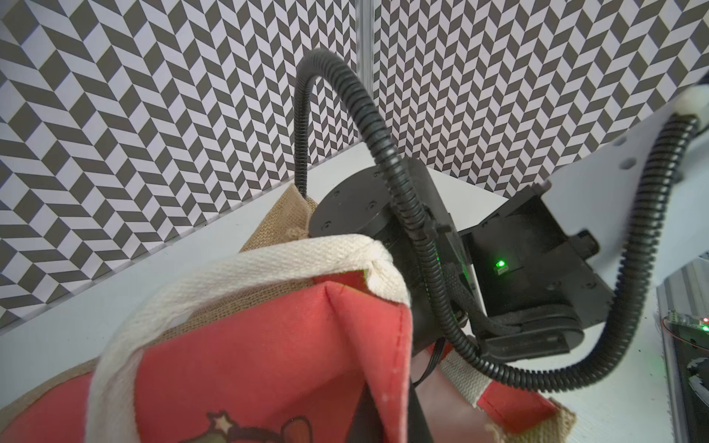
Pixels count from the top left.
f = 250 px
As seen in the photo, which lies farther from the camera: point (627, 90) or point (542, 337)? Answer in JSON.
Answer:
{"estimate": "point (627, 90)"}
With point (368, 143) as zero, what's the depth of point (640, 153)? Measure in cm. Answer in JSON.
Answer:
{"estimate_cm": 2.3}
Which sits closer to the camera, point (450, 33) or point (585, 211), in this frame? Answer in JSON.
Answer:
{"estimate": "point (585, 211)"}
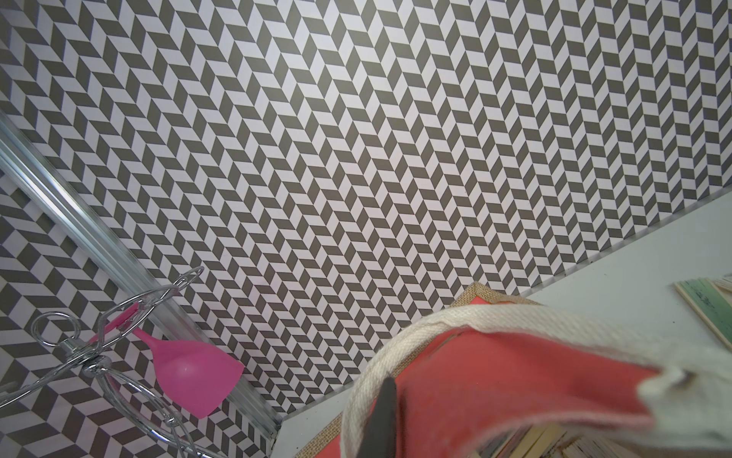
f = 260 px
As seen in the photo, which lies farther from the camera: point (223, 164) or point (243, 298)? Answer in JSON.
Answer:
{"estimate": "point (243, 298)"}
Which sits closer to the camera, point (276, 252) or point (251, 80), in this frame? Answer in JSON.
Answer:
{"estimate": "point (251, 80)"}
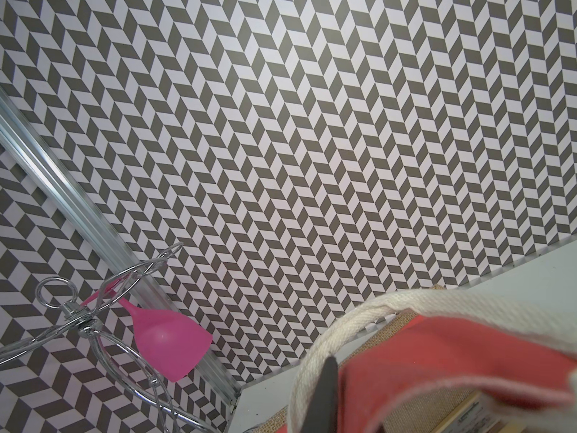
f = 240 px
As seen in the photo, which lies farther from the camera: point (235, 197) or point (311, 62)? Answer in JSON.
Answer:
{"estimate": "point (235, 197)"}
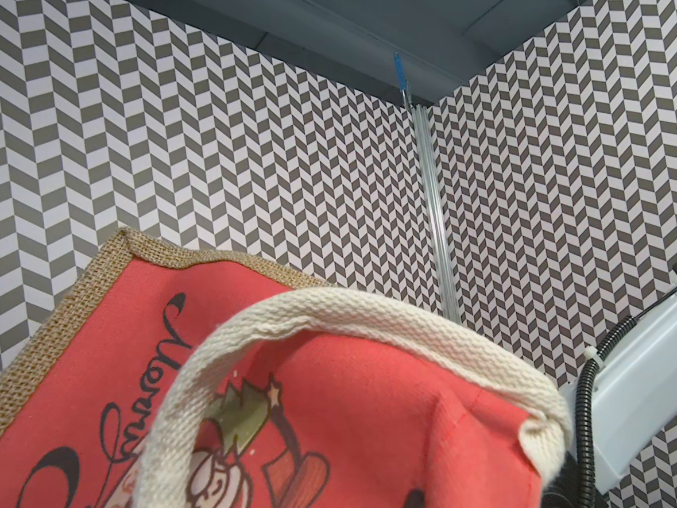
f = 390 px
As seen in the photo, which lies farther from the camera: point (544, 187) or point (98, 162)? Answer in JSON.
Answer:
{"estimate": "point (544, 187)"}
